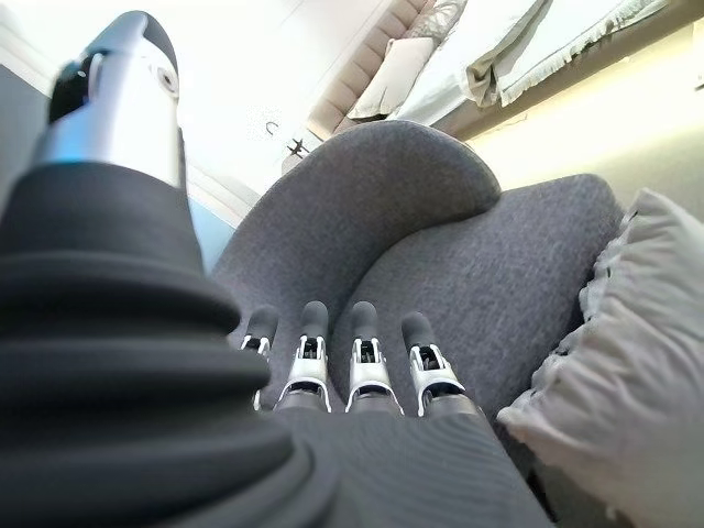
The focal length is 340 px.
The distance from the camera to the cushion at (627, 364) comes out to 0.40 m.
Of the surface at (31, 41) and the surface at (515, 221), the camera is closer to the surface at (515, 221).
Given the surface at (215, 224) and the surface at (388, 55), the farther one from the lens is the surface at (388, 55).
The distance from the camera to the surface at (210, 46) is 2.04 m.
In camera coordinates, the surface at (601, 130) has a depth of 1.22 m.
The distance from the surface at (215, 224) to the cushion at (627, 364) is 1.06 m.
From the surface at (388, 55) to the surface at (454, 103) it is 0.93 m.
